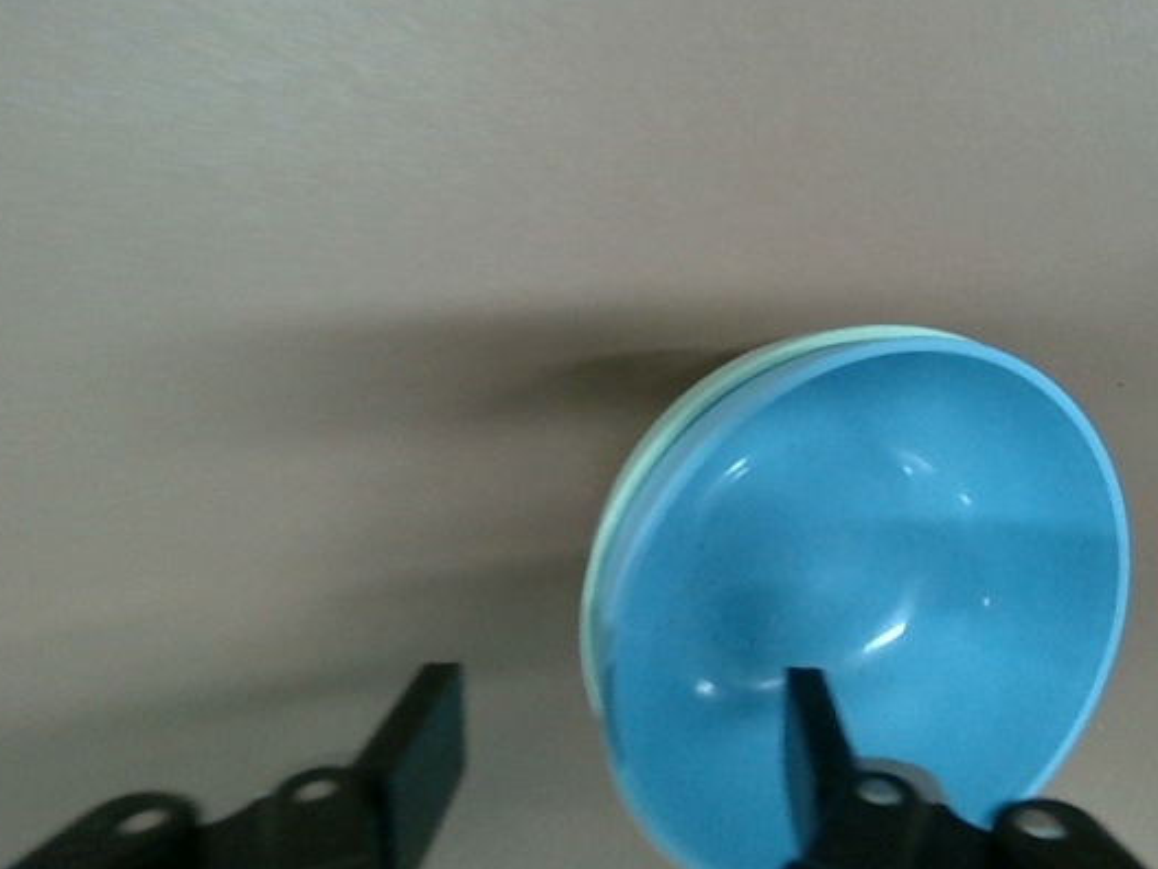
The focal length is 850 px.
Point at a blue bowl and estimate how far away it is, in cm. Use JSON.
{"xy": [889, 595], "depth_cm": 24.2}
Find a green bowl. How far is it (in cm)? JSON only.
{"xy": [597, 600], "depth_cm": 18.6}
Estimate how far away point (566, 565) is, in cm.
25.0
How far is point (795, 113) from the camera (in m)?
0.235
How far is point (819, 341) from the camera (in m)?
0.201
